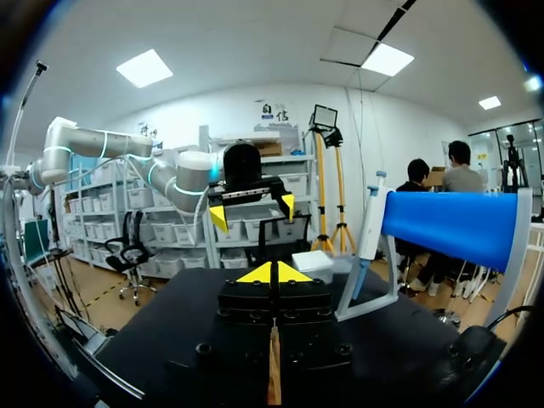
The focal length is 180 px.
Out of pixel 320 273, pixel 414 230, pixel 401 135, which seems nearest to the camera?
pixel 414 230

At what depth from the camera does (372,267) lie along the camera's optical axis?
1.93 meters

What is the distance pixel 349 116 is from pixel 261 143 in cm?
144.5

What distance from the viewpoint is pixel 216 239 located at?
5.996ft

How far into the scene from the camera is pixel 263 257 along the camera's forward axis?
1.40m

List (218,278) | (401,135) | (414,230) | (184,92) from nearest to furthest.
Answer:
1. (414,230)
2. (218,278)
3. (184,92)
4. (401,135)

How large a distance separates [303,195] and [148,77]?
2.45 metres

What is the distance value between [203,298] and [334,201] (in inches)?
84.68

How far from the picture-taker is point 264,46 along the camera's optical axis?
1.44 metres

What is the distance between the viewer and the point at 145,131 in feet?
7.10

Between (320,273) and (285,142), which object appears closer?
(320,273)

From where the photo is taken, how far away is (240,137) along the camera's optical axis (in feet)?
5.90

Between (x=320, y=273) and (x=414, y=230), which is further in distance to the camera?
(x=320, y=273)

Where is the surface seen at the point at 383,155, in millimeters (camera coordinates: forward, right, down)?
(2403, 1700, -680)

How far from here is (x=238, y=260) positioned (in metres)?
1.77

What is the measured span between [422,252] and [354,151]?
66.33 inches

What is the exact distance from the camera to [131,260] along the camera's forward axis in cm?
124.3

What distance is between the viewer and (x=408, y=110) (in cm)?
240.9

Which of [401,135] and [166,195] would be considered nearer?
[166,195]

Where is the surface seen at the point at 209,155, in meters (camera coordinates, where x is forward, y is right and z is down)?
(0.439, -0.173, -0.113)

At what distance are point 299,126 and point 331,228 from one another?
4.768 feet

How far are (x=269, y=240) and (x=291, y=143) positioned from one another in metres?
1.43

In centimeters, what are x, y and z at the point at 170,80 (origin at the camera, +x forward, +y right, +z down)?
(169.4, -140.4, -158.5)
